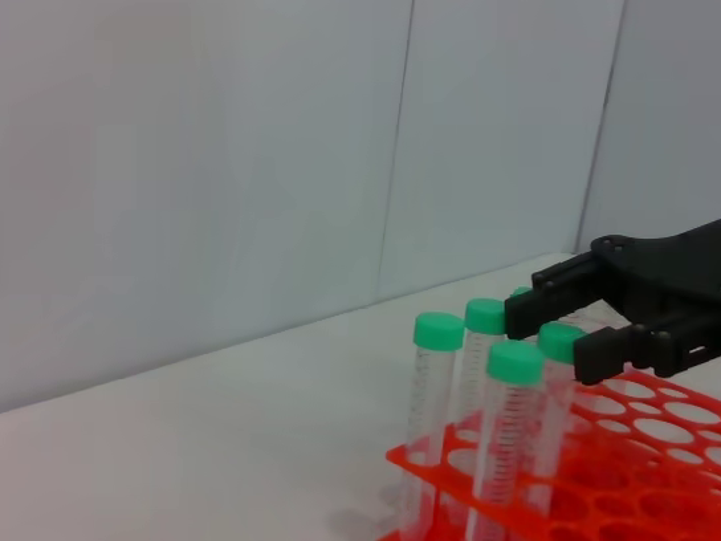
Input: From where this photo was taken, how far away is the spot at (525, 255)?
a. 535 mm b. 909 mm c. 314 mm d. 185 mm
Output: b
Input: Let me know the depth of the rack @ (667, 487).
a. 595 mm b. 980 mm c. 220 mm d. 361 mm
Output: d
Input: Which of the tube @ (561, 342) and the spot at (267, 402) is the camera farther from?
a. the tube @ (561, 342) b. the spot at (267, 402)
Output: b
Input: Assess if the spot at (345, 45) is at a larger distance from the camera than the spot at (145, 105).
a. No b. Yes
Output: b
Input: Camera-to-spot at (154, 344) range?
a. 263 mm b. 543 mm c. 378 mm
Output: b
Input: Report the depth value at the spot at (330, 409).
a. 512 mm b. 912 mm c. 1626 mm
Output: a
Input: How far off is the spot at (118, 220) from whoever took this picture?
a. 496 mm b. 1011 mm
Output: a
